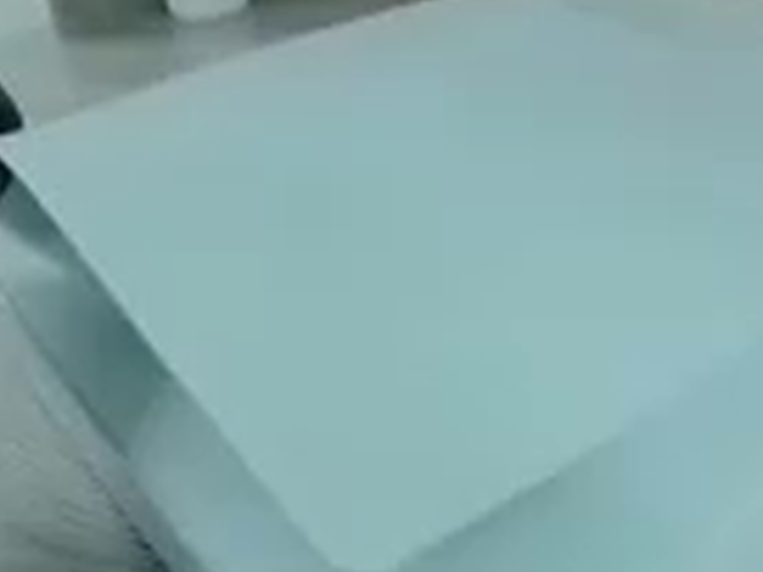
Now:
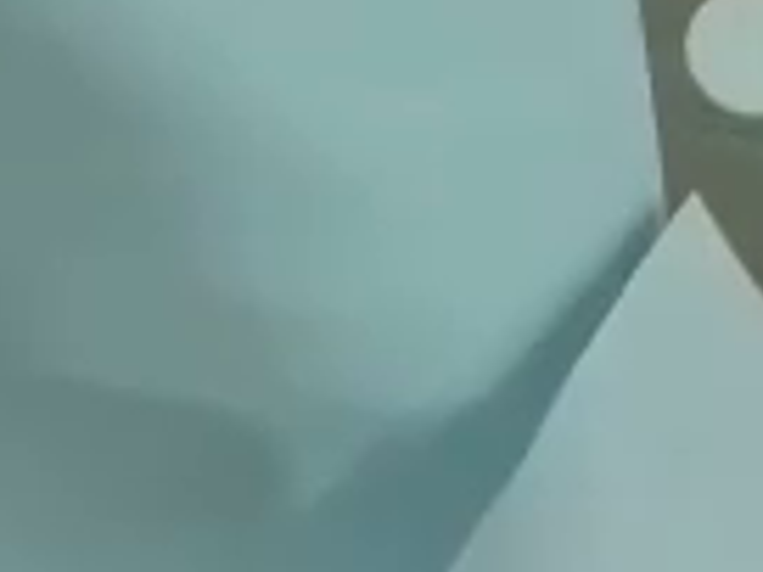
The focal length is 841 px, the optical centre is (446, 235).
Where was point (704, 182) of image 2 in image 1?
out of view
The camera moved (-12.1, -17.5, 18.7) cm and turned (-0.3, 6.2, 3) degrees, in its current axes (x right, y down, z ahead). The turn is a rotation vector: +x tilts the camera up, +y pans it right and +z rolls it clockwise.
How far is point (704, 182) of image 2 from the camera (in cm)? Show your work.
Match in image 1: out of view, so can't triangulate
Depth by eye ≈ 31.7 cm
